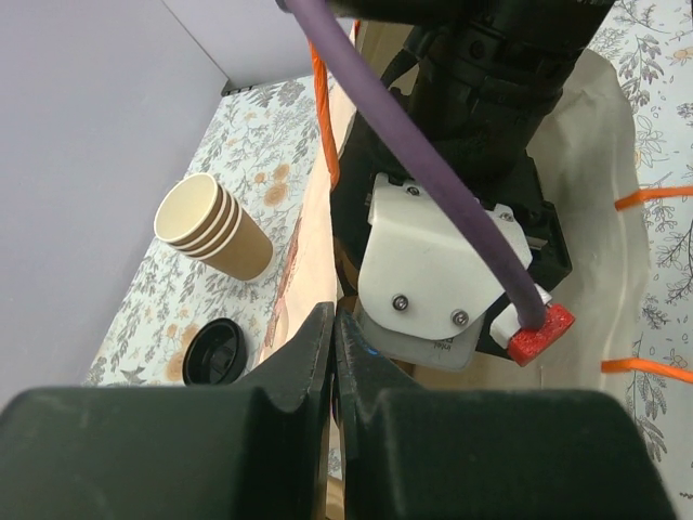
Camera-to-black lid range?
50.1 centimetres

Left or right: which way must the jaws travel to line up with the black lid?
Left

